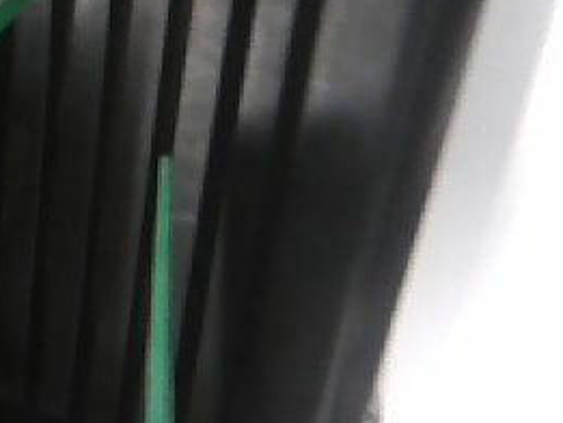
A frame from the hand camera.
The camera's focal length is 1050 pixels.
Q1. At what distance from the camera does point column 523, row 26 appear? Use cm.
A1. around 16.7 cm

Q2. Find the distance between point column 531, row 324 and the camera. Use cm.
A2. around 17.8 cm

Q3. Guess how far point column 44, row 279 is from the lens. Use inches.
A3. around 6.9 in

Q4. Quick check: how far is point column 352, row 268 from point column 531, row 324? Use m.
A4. around 0.038 m

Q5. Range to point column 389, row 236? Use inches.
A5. around 6.3 in

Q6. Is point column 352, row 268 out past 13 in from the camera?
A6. no

